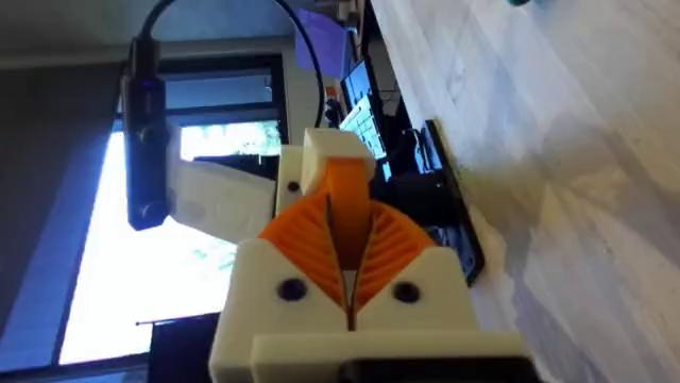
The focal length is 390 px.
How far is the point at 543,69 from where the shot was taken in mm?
266

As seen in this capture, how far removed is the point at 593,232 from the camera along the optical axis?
23.3 centimetres

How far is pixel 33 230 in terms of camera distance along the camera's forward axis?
2.302 m

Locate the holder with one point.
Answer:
[332, 155]

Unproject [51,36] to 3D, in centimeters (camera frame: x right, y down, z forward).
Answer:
(-215.5, -109.7, 285.0)

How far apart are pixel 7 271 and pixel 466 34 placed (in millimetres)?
2742

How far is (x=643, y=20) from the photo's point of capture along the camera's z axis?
18.7 cm

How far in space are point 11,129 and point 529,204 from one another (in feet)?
11.128

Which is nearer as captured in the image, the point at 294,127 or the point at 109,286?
the point at 109,286

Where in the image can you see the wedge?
(344,203)

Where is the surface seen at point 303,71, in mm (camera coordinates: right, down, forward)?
(-337, -932, 3176)

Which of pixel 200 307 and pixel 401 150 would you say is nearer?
pixel 401 150

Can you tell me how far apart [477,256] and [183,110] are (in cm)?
314.7

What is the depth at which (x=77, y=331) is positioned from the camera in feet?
6.814

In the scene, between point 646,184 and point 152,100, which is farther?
point 152,100

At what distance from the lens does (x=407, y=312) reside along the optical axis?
0.124m

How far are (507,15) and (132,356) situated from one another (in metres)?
2.316

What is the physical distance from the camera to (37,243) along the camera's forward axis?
2267 mm

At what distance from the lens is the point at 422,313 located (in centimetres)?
12.4
